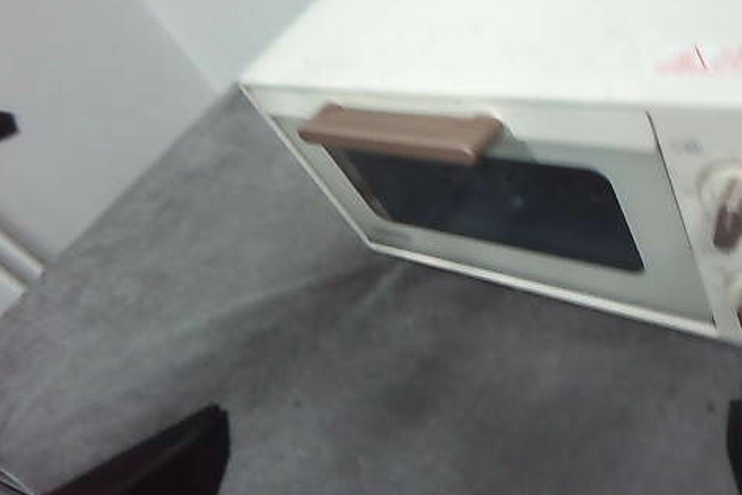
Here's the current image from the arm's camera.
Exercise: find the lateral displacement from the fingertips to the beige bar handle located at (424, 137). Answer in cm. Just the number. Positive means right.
-2.7
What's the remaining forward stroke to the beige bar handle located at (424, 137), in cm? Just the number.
25.5
